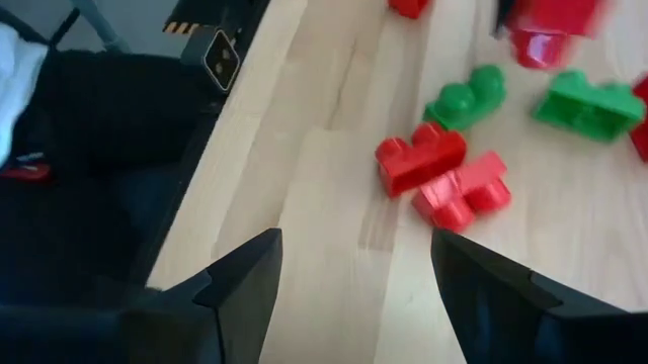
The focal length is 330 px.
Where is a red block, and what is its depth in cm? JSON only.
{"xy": [469, 192], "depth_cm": 23.2}
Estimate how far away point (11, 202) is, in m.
0.525
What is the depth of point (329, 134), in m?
0.298
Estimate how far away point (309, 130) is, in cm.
30.2
